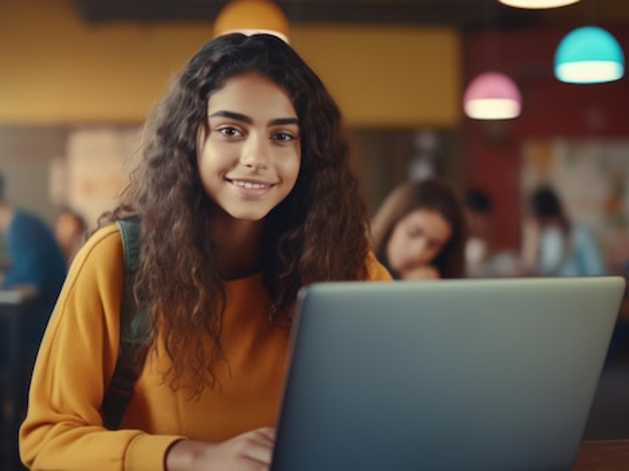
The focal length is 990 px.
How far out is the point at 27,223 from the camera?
5000 millimetres

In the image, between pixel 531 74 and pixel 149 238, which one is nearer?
pixel 149 238

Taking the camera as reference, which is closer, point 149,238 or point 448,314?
point 448,314

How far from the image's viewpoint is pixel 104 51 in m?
8.70

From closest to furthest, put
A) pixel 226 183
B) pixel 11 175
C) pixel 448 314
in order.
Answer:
pixel 448 314, pixel 226 183, pixel 11 175

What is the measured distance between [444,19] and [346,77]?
1.00 meters

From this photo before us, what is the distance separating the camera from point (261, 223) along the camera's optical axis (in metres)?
1.55

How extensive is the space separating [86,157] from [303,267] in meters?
7.35

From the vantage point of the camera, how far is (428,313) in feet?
3.38

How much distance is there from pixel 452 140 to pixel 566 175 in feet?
3.67

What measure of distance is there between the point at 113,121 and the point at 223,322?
7452 millimetres

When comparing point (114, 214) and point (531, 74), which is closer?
point (114, 214)

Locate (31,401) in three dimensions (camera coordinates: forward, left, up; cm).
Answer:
(133, 38, -22)

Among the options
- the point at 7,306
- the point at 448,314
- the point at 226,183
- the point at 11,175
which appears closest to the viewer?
the point at 448,314

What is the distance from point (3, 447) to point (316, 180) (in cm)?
366

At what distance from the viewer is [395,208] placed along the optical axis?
128 inches

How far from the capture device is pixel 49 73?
8639 millimetres

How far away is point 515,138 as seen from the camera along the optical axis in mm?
9091

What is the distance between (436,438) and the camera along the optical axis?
109 cm

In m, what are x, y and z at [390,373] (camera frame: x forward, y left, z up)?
(1.04, -0.08, -0.15)

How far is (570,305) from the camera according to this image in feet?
3.63

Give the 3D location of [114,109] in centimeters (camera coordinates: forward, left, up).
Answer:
(868, 174, 110)

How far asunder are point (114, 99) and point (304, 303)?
26.3ft
